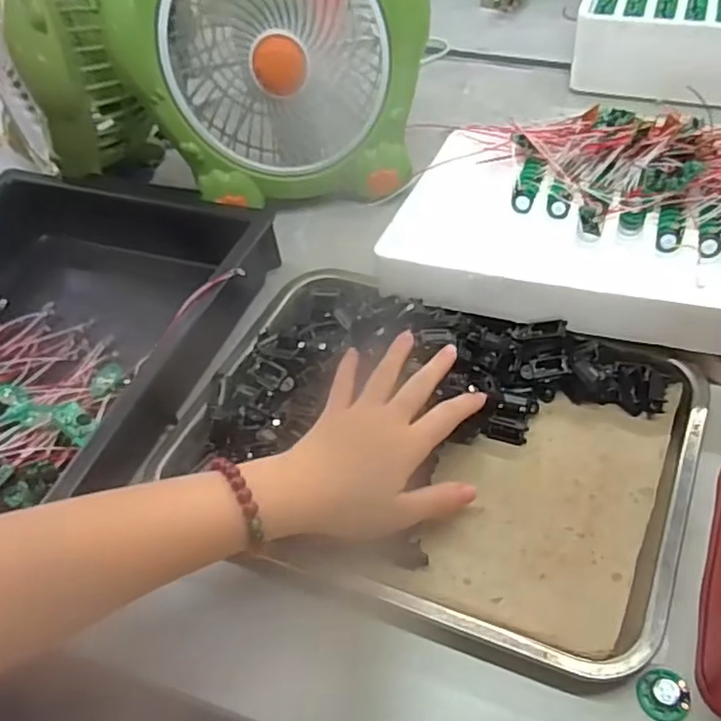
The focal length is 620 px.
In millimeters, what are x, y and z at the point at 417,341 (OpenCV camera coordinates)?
(45, -10, 465)

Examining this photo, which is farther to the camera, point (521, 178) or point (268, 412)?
point (521, 178)

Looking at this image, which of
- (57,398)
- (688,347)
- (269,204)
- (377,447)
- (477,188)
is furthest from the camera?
(269,204)

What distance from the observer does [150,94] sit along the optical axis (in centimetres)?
58.2

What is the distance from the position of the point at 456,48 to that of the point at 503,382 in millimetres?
604

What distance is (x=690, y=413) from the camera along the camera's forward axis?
0.419 metres

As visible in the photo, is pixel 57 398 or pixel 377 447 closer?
pixel 377 447

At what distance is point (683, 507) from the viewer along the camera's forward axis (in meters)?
0.370

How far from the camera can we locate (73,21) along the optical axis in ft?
2.099

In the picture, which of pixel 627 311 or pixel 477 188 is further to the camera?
pixel 477 188

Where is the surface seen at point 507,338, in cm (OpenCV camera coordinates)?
(11.4, -1.3, 47.2)

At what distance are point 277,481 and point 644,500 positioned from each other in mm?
243

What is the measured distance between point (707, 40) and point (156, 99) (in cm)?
56.0

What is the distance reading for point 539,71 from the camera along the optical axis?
0.809 m

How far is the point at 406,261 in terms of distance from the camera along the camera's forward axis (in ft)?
1.587

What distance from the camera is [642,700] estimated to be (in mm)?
311

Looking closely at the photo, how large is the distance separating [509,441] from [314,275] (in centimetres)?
24.0

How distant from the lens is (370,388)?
0.421 metres

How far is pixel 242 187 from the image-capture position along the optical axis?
0.630 metres

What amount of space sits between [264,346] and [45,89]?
0.946 ft

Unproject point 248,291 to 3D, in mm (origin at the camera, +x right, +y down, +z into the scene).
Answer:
(-94, -54, 579)

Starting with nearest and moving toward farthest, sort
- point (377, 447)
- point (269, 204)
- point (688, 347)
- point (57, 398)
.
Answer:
point (377, 447)
point (688, 347)
point (57, 398)
point (269, 204)

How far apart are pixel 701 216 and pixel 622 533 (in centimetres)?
29.6
